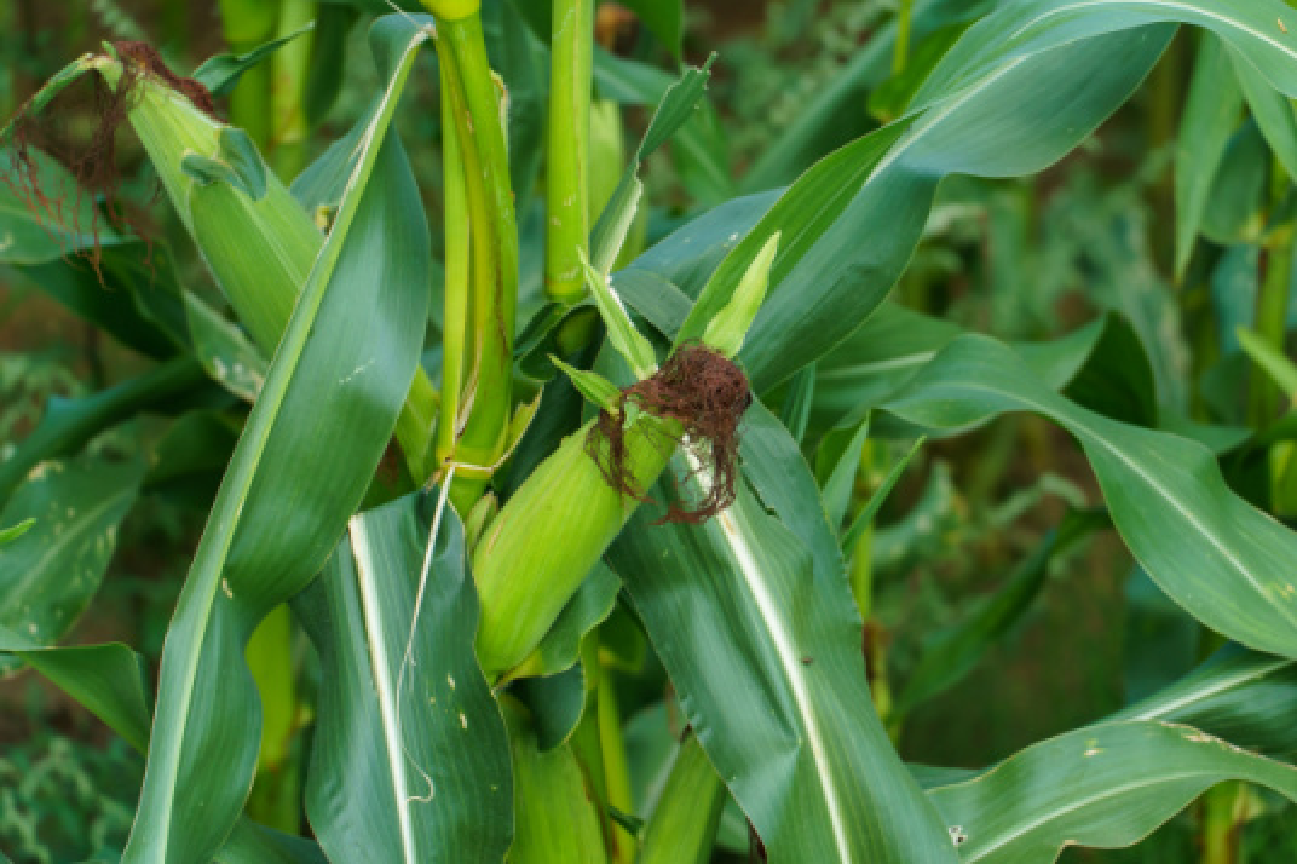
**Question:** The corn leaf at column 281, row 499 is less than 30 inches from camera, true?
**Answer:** No

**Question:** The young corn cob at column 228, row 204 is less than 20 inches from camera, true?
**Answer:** No

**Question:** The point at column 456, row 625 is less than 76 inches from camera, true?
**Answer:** Yes

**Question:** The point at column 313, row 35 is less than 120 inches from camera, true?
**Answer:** Yes

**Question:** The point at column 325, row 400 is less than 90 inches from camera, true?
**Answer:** Yes

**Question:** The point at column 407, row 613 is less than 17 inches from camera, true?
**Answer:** No

